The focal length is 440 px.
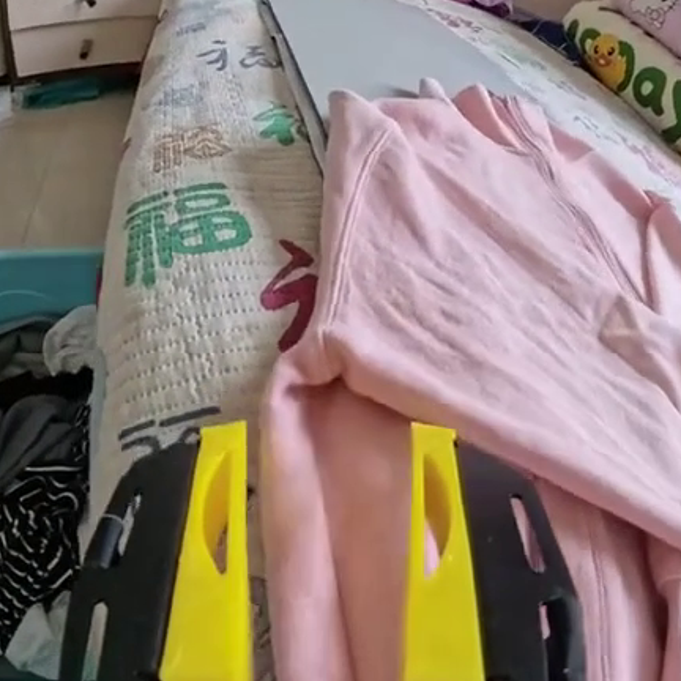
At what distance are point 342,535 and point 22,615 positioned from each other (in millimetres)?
435

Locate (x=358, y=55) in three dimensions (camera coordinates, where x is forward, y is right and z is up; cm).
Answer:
(59.4, 2.9, 42.3)

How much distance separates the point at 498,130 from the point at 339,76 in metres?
0.204

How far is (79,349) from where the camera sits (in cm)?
57.9

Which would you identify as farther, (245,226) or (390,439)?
(245,226)

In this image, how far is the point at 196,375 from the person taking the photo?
0.777 feet

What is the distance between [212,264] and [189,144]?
0.180 m

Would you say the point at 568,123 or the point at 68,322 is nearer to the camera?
the point at 68,322

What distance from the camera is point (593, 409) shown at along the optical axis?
0.259m

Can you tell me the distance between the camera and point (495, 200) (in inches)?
15.40

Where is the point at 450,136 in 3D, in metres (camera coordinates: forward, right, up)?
(0.442, 0.115, 0.218)

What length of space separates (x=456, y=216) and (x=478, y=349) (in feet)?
0.470

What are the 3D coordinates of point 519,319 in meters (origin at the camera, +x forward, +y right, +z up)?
(0.290, 0.122, 0.017)

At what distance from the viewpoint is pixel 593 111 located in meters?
0.927

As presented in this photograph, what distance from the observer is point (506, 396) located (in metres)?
0.237

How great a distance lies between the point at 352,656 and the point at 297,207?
0.314m

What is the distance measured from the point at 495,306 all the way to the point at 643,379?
0.464ft

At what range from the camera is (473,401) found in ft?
0.743

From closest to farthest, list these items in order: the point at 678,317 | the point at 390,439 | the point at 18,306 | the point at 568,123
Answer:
1. the point at 390,439
2. the point at 678,317
3. the point at 18,306
4. the point at 568,123

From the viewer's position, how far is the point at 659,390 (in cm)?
29.7

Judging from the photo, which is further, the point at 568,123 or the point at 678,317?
the point at 568,123

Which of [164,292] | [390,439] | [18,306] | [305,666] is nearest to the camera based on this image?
[305,666]

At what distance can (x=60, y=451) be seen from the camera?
1.479 ft
